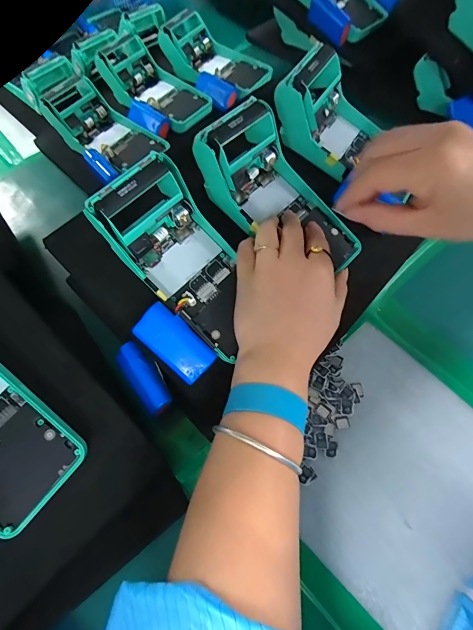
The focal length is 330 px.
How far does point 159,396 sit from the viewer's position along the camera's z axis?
0.946ft

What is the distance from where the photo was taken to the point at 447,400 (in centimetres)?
31.3

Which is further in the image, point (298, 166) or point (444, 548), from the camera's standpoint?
point (298, 166)

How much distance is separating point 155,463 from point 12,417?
0.11 m

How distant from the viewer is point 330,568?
264mm

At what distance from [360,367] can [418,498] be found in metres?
0.12

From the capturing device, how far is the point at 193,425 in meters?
0.30

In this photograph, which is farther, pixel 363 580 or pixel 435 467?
pixel 435 467

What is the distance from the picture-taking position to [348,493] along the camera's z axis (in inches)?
11.29

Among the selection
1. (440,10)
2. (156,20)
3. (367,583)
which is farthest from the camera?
(156,20)

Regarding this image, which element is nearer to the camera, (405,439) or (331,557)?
(331,557)

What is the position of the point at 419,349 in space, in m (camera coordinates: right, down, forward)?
(0.191, 0.036, 0.344)

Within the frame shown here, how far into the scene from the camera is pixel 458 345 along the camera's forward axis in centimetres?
34.2

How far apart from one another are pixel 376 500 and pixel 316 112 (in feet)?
1.18

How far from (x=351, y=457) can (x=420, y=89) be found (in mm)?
493

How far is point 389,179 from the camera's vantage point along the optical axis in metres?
0.22

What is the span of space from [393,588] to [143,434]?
0.756ft

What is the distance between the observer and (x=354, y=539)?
0.893 feet

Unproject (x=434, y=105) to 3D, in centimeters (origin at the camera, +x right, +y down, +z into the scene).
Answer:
(27.4, -29.0, 45.7)

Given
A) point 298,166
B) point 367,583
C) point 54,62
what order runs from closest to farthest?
point 367,583, point 298,166, point 54,62

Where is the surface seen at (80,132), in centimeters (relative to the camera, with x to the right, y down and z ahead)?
(-21.6, -25.4, 45.9)

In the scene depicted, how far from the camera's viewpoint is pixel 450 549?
0.869 feet

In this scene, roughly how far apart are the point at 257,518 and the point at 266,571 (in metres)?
0.02
